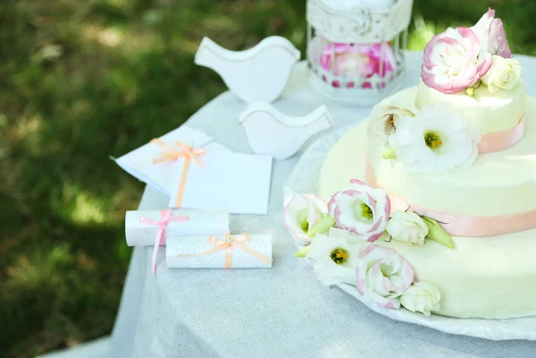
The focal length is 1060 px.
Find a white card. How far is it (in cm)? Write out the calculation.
Pixel: (154, 152)
Edge pixels: (129, 174), (205, 133)
Size in the image = √((205 - 129)² + (174 - 133)²) = 86 px
Physical size ≈ 10.6 cm
Distance from the camera = focal length · physical size / size in the image = 1060 · 10.6 / 86 = 130.7 cm
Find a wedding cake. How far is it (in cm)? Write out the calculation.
Pixel: (434, 189)
Edge pixels: (383, 307), (501, 22)
Size in the image = √((501 - 383)² + (307 - 22)²) = 308 px
Physical size ≈ 31.1 cm
Distance from the camera = focal length · physical size / size in the image = 1060 · 31.1 / 308 = 107.0 cm
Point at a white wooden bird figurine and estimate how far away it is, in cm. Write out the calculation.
Pixel: (252, 67)
Edge pixels: (195, 61), (291, 71)
Size in the image = √((291 - 195)² + (71 - 61)²) = 97 px
Physical size ≈ 13.1 cm
Distance from the camera = focal length · physical size / size in the image = 1060 · 13.1 / 97 = 143.2 cm
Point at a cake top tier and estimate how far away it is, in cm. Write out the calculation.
Pixel: (474, 76)
Edge pixels: (441, 33), (518, 129)
Size in the image = √((518 - 441)² + (129 - 33)²) = 123 px
Physical size ≈ 12.5 cm
Distance from the camera = focal length · physical size / size in the image = 1060 · 12.5 / 123 = 107.7 cm
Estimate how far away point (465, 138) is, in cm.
104.5
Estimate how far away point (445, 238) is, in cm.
107.0
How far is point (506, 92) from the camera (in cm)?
108.6
